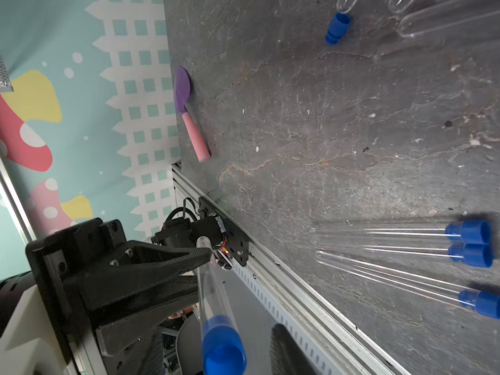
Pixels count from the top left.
the blue stopper at (341, 21) alignment move from the gripper's centerline: 108 mm to the right / 126 mm up
claw tip to the test tube at (449, 293) distance: 222 mm
depth reading for the blue stopper at (341, 21): 214 mm
